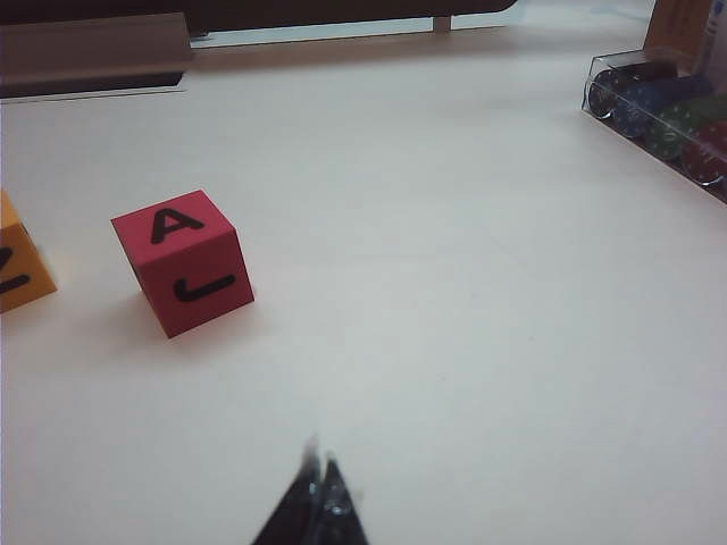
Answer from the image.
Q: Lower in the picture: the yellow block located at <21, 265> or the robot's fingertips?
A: In the picture, the robot's fingertips appear lower than the yellow block located at <21, 265>.
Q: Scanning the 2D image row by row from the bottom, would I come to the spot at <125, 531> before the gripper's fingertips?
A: Yes.
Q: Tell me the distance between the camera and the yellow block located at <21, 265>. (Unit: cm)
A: 29.2 cm from the camera.
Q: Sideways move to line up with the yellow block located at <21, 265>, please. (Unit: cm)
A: 19.1 cm left or so.
